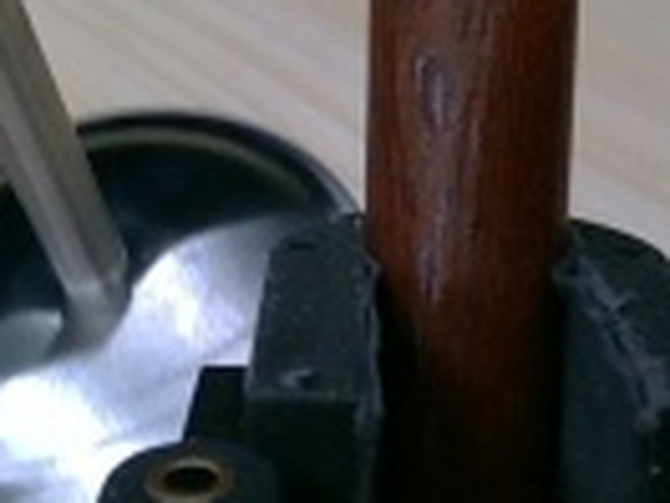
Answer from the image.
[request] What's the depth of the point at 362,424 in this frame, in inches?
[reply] 2.9 in
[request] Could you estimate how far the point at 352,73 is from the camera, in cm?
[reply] 34.9 cm
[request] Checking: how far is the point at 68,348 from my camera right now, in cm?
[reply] 28.9 cm
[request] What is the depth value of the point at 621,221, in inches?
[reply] 12.0 in
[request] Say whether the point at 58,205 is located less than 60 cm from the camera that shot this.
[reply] yes
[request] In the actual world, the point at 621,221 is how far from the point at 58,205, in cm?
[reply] 15.1 cm
